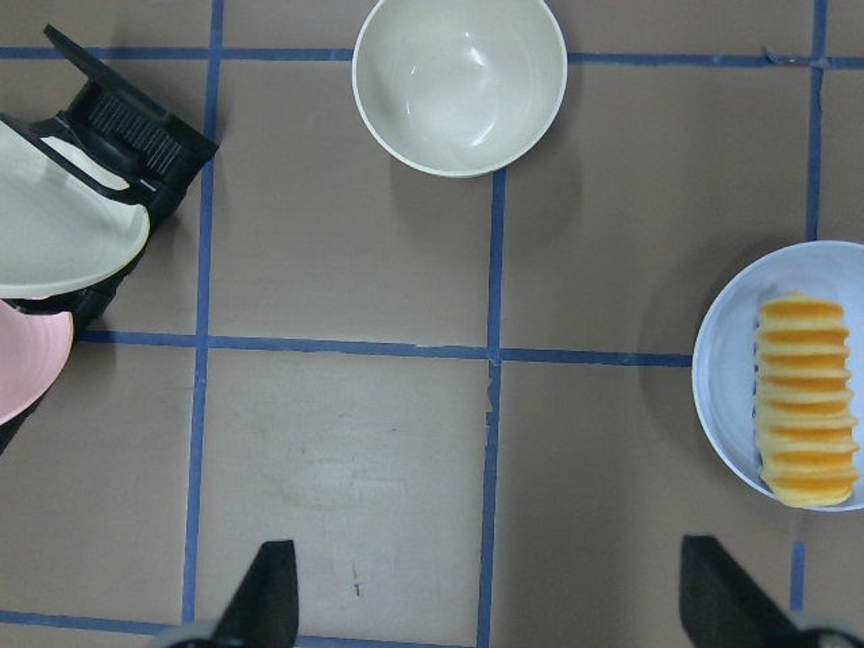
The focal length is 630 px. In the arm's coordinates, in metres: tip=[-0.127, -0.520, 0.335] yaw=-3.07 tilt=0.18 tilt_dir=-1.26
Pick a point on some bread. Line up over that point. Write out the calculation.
Bread: pixel (806, 401)
Going straight down, the gripper lands at: (475, 425)
Offset right in the picture ≈ 0.232 m
Offset up in the picture ≈ 0.018 m
Picture right, in the arm's axes = (cos(yaw), sin(yaw)) = (cos(-3.07), sin(-3.07)) = (-0.997, -0.072)
Picture up, in the arm's axes = (-sin(yaw), cos(yaw)) = (0.072, -0.997)
Move = offset right × picture right + offset up × picture up = 0.232 × (-0.997, -0.072) + 0.018 × (0.072, -0.997) = (-0.230, -0.035) m
Goal = tip + move = (-0.127, -0.520) + (-0.230, -0.035) = (-0.357, -0.555) m
Distance to move = √((-0.230)² + (-0.035)²) = 0.233 m
Lined up to begin with (within 0.02 m)? 0.233 ≥ 0.02, so no
